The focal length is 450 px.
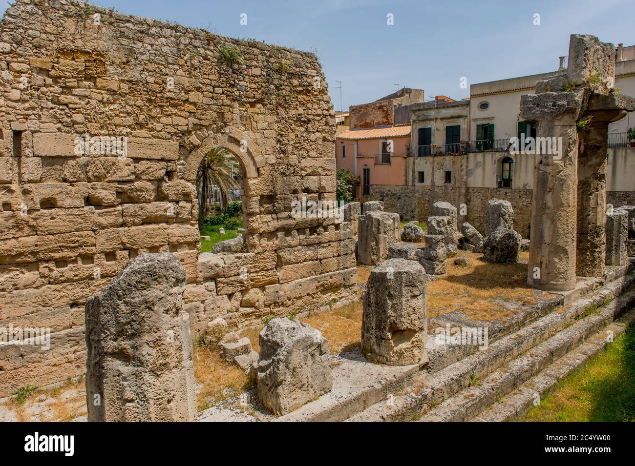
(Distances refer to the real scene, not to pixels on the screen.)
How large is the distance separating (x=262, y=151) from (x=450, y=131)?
2456 cm

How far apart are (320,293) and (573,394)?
4870mm

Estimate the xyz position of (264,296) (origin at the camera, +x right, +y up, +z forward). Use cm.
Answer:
(-103, -125, 877)

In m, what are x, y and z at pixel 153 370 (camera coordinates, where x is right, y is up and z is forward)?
(-1.35, -1.14, 3.70)

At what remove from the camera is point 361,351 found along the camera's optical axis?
641cm

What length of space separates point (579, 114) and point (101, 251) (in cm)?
937

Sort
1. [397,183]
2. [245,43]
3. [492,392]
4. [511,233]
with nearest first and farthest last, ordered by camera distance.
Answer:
[492,392] < [245,43] < [511,233] < [397,183]

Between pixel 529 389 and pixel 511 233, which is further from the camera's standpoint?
pixel 511 233

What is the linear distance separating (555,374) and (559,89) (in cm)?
587

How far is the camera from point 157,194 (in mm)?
7395

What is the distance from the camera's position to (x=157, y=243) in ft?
24.3

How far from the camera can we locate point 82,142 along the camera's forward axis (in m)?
6.61

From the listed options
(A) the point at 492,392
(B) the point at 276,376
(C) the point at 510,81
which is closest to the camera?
(B) the point at 276,376

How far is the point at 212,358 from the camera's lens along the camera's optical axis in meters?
7.09

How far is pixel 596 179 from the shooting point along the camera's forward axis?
10.6m

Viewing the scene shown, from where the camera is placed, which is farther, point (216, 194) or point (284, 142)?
point (216, 194)

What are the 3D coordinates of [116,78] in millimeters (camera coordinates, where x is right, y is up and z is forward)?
(-3080, 2359, 6863)

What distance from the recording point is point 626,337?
29.2 ft

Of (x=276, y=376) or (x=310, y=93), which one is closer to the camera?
(x=276, y=376)

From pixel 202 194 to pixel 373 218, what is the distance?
1125 cm

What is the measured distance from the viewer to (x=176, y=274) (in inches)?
152

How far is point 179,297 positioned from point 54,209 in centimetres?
371

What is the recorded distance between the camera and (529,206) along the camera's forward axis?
2502 cm
